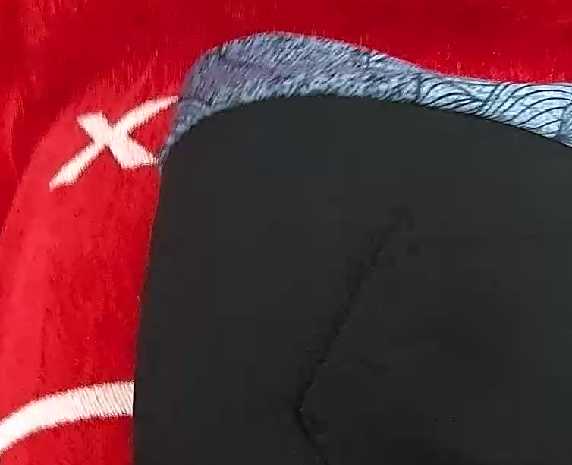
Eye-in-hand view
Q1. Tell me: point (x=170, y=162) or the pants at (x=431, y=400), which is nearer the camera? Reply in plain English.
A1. The pants at (x=431, y=400), I think.

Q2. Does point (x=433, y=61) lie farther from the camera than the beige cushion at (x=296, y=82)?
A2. I don't see a beige cushion.

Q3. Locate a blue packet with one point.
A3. I don't see a blue packet.

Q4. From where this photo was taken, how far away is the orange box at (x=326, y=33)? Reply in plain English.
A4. I don't see any orange box in this image.

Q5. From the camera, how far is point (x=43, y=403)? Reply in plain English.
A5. I'd estimate 173 millimeters.

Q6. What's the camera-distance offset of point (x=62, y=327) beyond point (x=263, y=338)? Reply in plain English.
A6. Close to 85 millimeters.

